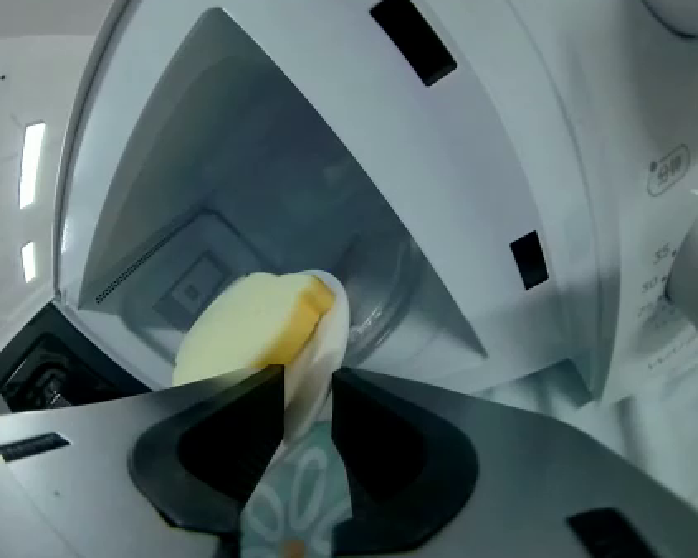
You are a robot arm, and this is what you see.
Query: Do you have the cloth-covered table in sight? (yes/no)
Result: No
